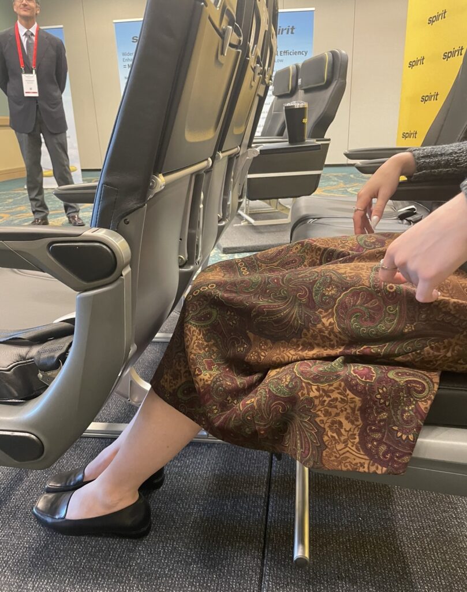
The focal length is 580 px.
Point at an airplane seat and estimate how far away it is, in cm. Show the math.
Pixel: (312, 152)
Edge pixels: (253, 222), (340, 51)
Apparent span = √((340 - 253)² + (222 - 51)²) = 192 px
True span ≈ 103.5 cm
Depth = focal length · true span / apparent span = 580 · 103.5 / 192 = 312.7 cm
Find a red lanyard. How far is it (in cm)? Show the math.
Pixel: (20, 50)
Edge pixels: (17, 21), (33, 71)
Apparent span = √((33 - 17)² + (71 - 21)²) = 52 px
True span ≈ 33.6 cm
Depth = focal length · true span / apparent span = 580 · 33.6 / 52 = 374.8 cm
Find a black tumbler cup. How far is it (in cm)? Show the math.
Pixel: (296, 121)
Edge pixels: (296, 100), (296, 143)
Apparent span = 143 - 100 = 43 px
True span ≈ 21.3 cm
Depth = focal length · true span / apparent span = 580 · 21.3 / 43 = 287.3 cm
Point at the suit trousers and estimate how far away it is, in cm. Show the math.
Pixel: (36, 169)
Edge pixels: (37, 107), (48, 214)
Apparent span = √((48 - 37)² + (214 - 107)²) = 108 px
True span ≈ 71.6 cm
Depth = focal length · true span / apparent span = 580 · 71.6 / 108 = 384.5 cm
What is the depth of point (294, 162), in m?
3.016
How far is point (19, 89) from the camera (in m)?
3.716
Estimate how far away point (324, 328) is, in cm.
144.0
